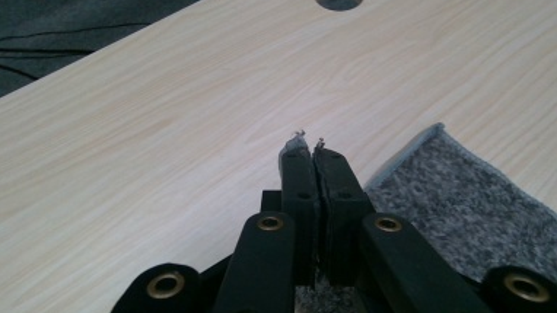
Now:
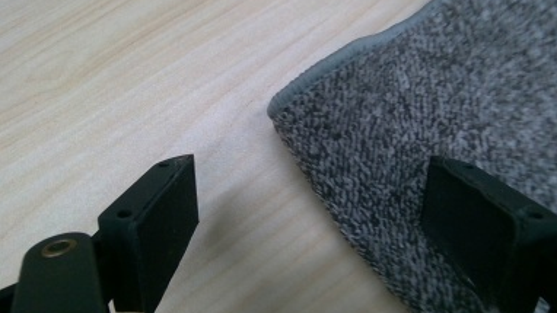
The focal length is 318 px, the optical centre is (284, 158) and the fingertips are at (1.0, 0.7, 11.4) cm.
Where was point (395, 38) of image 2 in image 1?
[376, 187]
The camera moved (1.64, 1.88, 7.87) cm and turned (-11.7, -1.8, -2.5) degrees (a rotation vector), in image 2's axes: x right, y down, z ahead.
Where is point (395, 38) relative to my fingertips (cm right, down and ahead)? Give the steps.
Same point in image 1: (376, 187)
Lens distortion: small
With the camera's turn undone = (376, 187) rotated by (11.7, 1.8, 2.5) degrees = (387, 126)
Shift in y = 126 - 38 = 88 px
Pixels from centre = 126 - 158 = -32 px
Depth = (focal length · move down - pixels from centre · move ahead) / shift = (318 · 1.88 - (-32) · 7.87) / 88 = (597.84 - (-251.84)) / 88 = 849.68 / 88 = 9.7 cm
Right of the camera = (x - centre x) · depth / focal length = (395 - 284) · 9.7 / 318 = 3.4 cm
Down from the camera = (y - centre y) · depth / focal length = (38 - 158) · 9.7 / 318 = -3.7 cm
Offset = (right, down, depth) - fingertips = (3.4, -3.7, 9.7) - (1.0, 0.7, 11.4) = (2.4, -4.4, -1.7) cm
Between the fingers? no
